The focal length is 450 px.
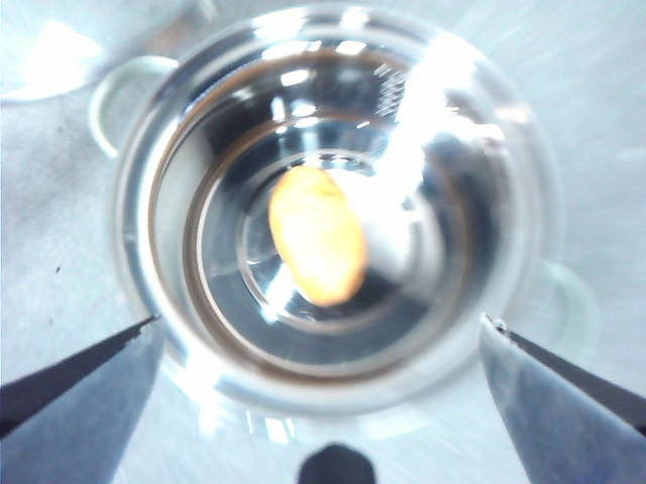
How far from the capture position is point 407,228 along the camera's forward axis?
0.346m

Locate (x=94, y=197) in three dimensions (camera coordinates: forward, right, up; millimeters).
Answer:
(382, -198, 36)

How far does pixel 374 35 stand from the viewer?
26.6 cm

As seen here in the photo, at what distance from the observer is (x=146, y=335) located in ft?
0.373

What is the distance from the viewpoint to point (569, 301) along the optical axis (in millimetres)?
370

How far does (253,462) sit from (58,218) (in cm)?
25.2

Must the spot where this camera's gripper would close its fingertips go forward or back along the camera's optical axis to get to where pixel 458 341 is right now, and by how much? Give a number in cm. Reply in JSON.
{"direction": "forward", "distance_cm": 12.4}

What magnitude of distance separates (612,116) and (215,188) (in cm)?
34.8

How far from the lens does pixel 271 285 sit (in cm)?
34.3

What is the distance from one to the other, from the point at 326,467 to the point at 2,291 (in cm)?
29.0

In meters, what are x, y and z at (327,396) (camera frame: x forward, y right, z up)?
(0.243, -0.002, -0.084)

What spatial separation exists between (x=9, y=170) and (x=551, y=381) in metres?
0.439

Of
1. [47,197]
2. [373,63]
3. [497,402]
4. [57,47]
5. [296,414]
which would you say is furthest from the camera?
[57,47]

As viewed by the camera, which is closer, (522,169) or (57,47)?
(522,169)

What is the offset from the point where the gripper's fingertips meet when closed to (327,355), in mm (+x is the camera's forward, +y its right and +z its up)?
(182, -2, -54)

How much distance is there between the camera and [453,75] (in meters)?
0.250

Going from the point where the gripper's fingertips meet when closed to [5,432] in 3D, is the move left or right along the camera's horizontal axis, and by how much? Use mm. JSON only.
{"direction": "left", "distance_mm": 46}

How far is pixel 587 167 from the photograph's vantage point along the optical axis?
0.394 m

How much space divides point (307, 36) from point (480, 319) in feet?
0.623

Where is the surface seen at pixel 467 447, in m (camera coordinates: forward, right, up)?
(0.346, 0.104, -0.157)

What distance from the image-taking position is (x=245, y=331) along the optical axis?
12.55 inches

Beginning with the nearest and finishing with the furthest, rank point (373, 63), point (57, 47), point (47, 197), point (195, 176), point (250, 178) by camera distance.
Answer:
point (373, 63), point (195, 176), point (250, 178), point (47, 197), point (57, 47)

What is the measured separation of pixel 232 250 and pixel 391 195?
12.7 cm

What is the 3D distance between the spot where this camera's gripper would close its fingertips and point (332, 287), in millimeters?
141

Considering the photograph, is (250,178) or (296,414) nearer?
(296,414)

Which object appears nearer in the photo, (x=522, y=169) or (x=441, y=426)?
(x=522, y=169)

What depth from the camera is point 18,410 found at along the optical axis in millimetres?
78
